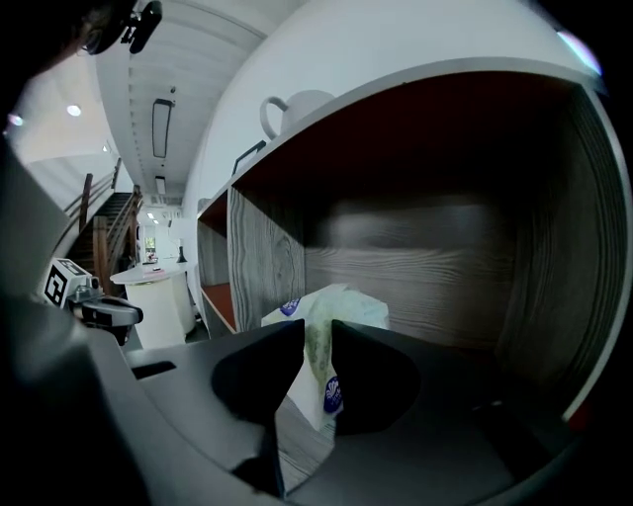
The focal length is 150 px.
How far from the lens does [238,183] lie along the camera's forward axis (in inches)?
6.43

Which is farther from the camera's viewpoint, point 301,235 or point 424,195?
point 301,235

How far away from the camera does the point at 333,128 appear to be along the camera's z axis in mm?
84

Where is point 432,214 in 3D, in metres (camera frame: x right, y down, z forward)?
(0.131, -0.040, 0.142)

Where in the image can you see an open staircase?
[104, 213]

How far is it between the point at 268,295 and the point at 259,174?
0.167 m

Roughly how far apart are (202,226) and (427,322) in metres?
0.550

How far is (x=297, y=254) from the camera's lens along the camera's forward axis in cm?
26.1

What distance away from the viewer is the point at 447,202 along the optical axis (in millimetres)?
130

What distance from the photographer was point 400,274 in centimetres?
17.0

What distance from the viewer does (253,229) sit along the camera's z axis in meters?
0.196

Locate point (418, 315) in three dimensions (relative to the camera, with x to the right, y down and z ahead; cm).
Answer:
(12.6, 8.1, 15.5)

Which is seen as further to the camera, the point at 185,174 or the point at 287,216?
the point at 185,174

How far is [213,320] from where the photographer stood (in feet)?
1.300

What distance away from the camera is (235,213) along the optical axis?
0.576 ft

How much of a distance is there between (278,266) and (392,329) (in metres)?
0.190

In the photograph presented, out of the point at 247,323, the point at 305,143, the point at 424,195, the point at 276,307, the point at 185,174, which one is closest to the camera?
the point at 305,143

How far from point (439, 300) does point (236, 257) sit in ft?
0.830
